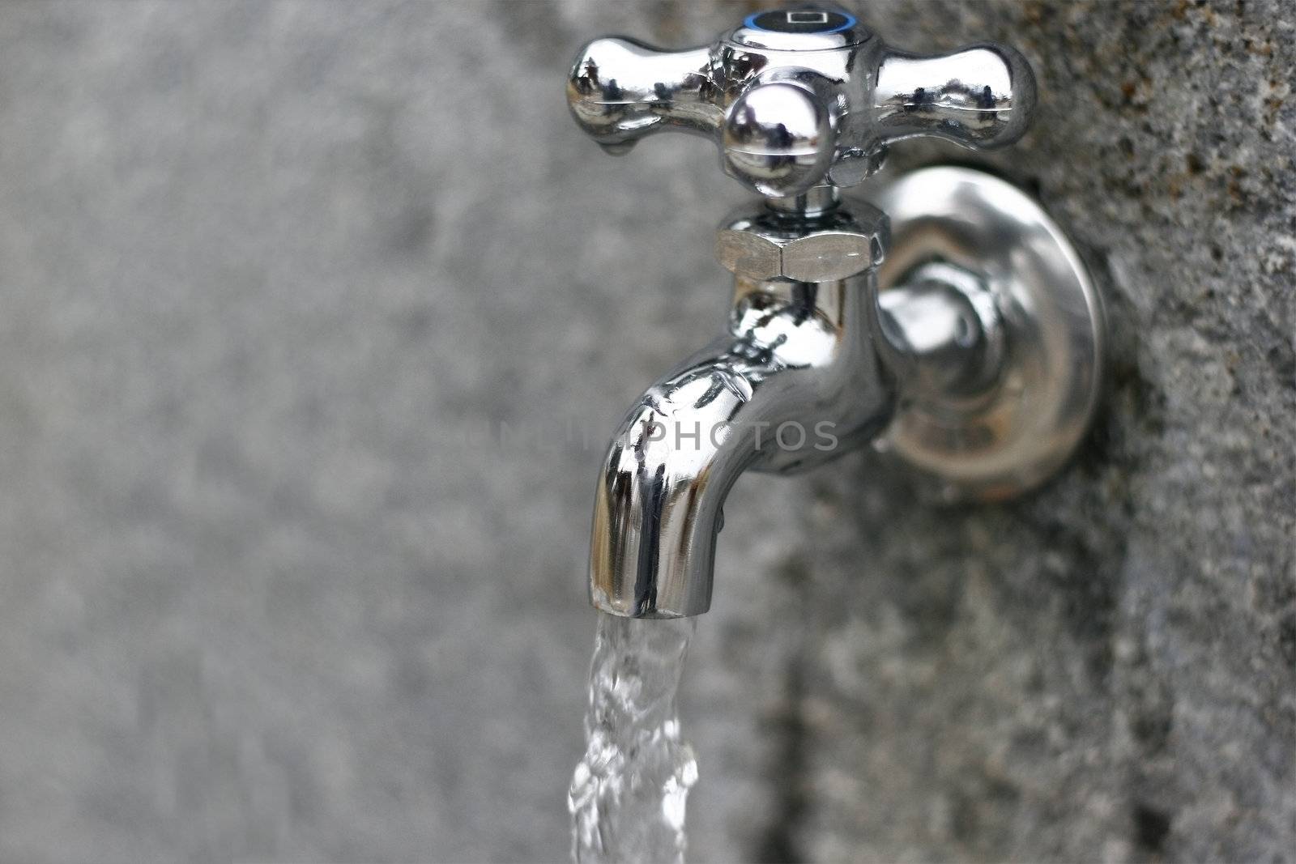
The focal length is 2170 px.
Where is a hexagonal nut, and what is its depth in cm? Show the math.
Pixel: (803, 244)
Opposite edges: (716, 250), (889, 239)
Apparent span = sqrt((889 - 716)^2 + (250 - 239)^2) = 173 px
True span: about 2.4 cm
Depth = focal length * true span / apparent span = 2170 * 2.4 / 173 = 30.1 cm
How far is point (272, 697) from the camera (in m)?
0.441
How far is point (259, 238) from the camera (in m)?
0.408
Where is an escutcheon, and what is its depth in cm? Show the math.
Pixel: (1025, 324)
Opposite edges: (971, 168), (1017, 492)
Apparent span = sqrt((1017 - 971)^2 + (492 - 168)^2) = 327 px
True span: about 5.1 cm
Depth = focal length * true span / apparent span = 2170 * 5.1 / 327 = 33.8 cm
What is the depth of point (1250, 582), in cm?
31.2
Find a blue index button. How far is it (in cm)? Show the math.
Pixel: (800, 21)
Opposite edges: (743, 21), (854, 21)
Apparent span = 854 - 743 = 111 px
True span: about 1.5 cm
Depth = focal length * true span / apparent span = 2170 * 1.5 / 111 = 29.3 cm
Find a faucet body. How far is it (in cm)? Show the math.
Pixel: (822, 300)
Opposite edges: (703, 611), (900, 52)
Apparent span = sqrt((900 - 703)^2 + (611 - 52)^2) = 593 px
True span: about 8.3 cm
Depth = focal length * true span / apparent span = 2170 * 8.3 / 593 = 30.4 cm
